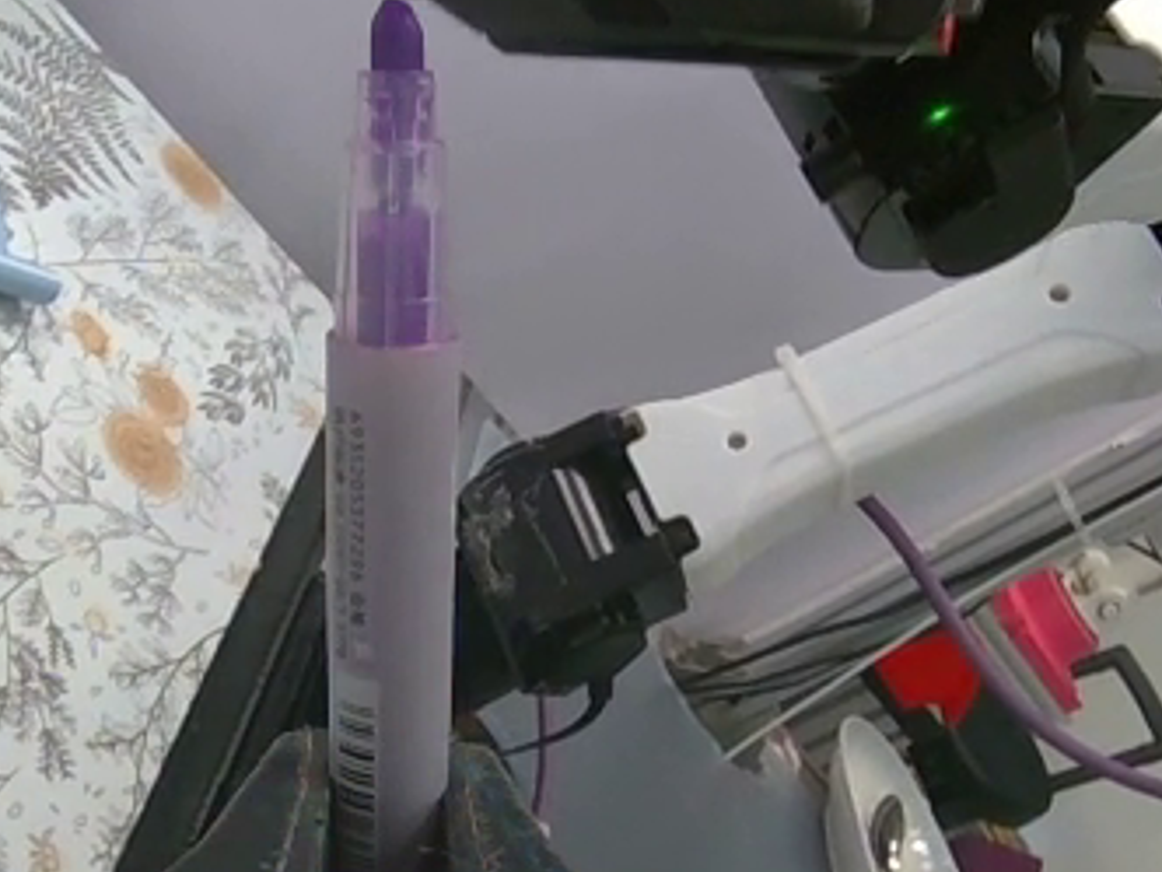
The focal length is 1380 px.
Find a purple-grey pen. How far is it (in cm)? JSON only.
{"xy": [393, 351], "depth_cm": 11.2}
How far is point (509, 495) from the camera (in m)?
0.506
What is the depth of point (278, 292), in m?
0.698
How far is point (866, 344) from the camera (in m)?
0.488
